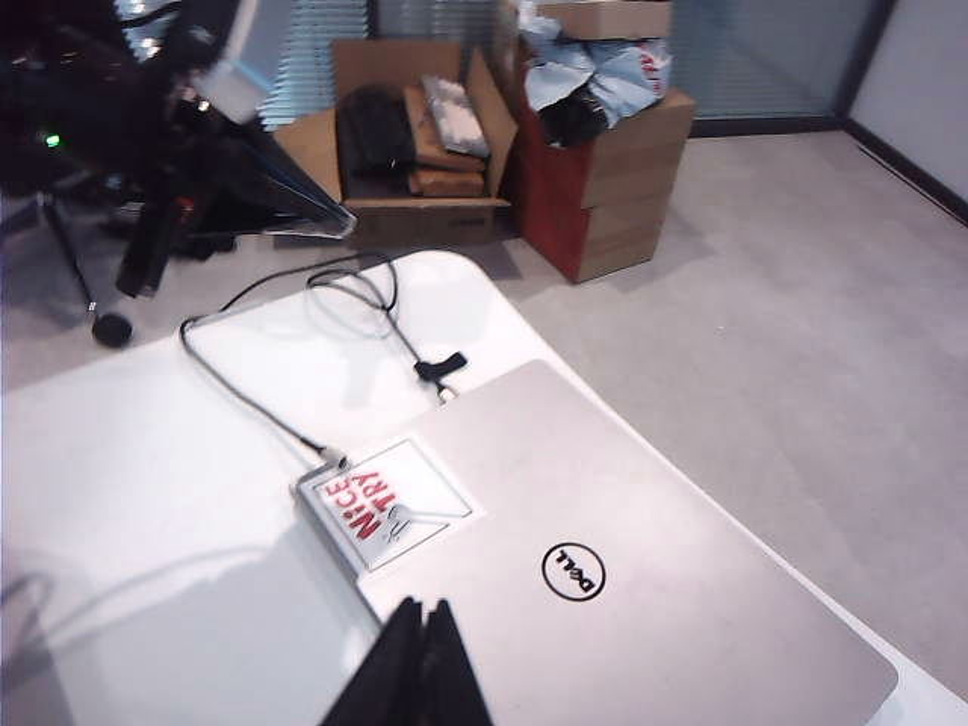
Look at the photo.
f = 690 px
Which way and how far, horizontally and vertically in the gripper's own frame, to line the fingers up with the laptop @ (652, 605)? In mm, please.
right by 101 mm, down by 263 mm
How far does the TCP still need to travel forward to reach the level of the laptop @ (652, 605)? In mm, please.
approximately 219 mm
